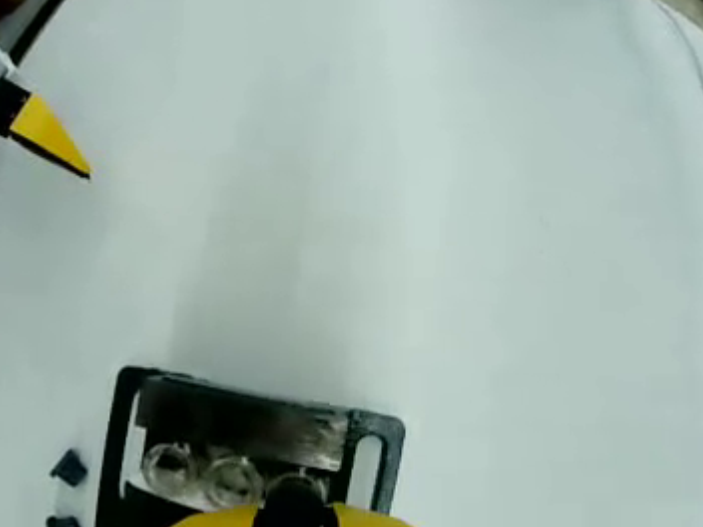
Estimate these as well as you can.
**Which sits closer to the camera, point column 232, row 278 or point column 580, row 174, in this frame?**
Point column 232, row 278

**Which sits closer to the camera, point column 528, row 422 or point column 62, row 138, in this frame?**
Point column 62, row 138

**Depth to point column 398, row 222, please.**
21.4 cm

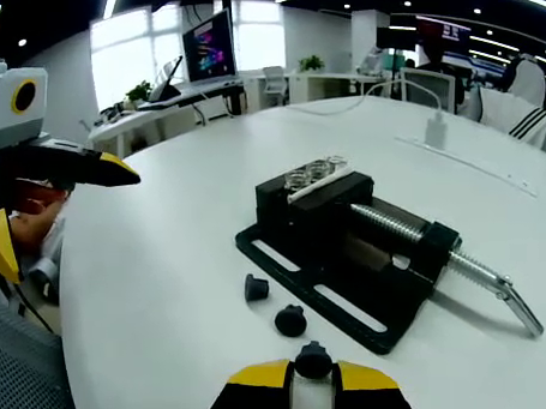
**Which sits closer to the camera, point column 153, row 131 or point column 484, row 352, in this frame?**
Point column 484, row 352

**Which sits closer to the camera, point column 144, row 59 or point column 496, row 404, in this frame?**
Point column 496, row 404

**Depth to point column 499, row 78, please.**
290.2 cm

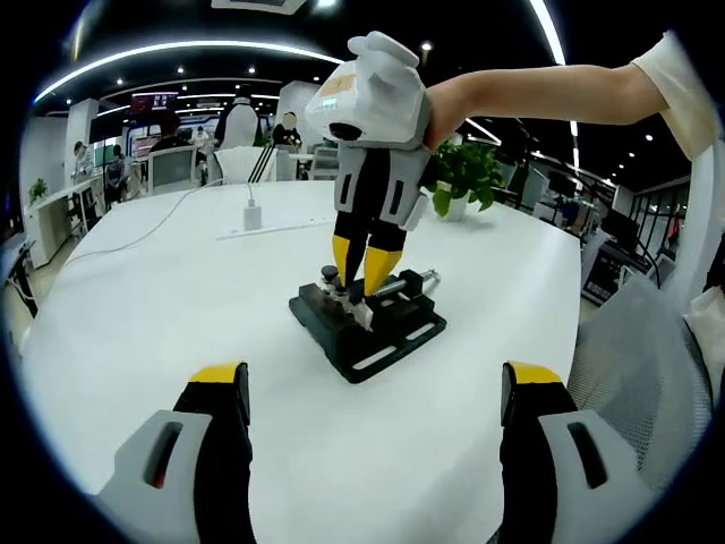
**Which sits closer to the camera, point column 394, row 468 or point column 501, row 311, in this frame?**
Point column 394, row 468

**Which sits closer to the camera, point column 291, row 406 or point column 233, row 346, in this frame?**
Point column 291, row 406

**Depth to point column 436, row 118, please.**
15.7 cm

